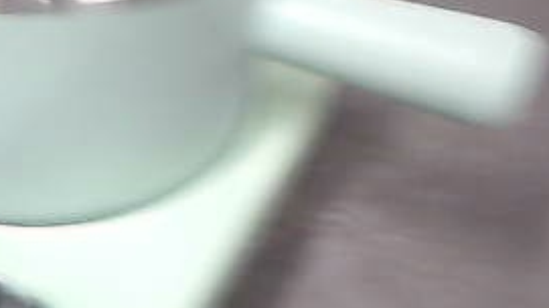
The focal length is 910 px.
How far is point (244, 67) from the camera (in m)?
0.297
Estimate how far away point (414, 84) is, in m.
0.275
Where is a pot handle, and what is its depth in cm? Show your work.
Location: (464, 65)
Edge pixels: (387, 96), (409, 3)
Span in pixels = √((409 - 387)² + (96 - 3)²) = 96 px
Real span ≈ 2.9 cm
Depth = focal length · real span / span in pixels = 910 · 2.9 / 96 = 27.5 cm
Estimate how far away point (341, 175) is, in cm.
40.6
